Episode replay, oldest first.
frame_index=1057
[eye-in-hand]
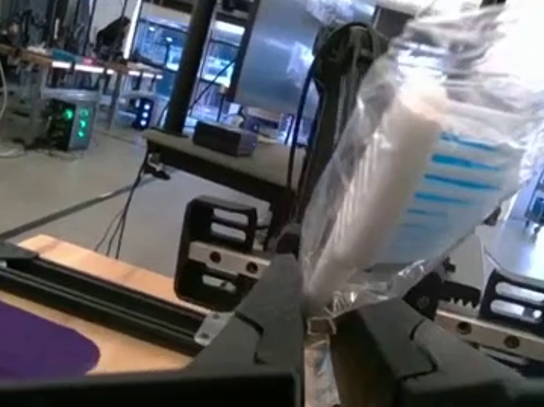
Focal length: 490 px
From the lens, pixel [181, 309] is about 61 cm away.
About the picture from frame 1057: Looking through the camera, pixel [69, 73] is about 478 cm away.
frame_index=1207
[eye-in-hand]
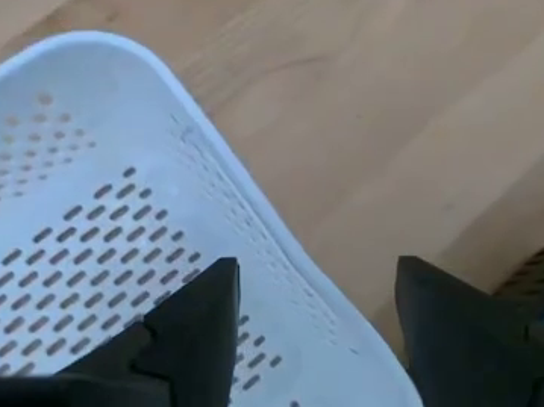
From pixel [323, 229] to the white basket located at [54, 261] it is 11 cm.
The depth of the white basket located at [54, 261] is 19 cm.
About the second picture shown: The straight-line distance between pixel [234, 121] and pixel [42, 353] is 12 cm.
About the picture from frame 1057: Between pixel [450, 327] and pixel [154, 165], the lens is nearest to pixel [450, 327].
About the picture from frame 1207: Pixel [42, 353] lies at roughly 19 cm from the camera.
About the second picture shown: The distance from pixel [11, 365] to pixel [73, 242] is 5 cm.
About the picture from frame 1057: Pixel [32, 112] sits 439 cm from the camera.
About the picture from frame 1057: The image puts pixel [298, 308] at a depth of 8 cm.
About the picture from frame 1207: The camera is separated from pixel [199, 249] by 20 cm.
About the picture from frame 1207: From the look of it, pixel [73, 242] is 19 cm from the camera.
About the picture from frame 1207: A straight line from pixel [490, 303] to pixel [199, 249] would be 13 cm long.
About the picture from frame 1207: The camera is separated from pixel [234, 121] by 21 cm.
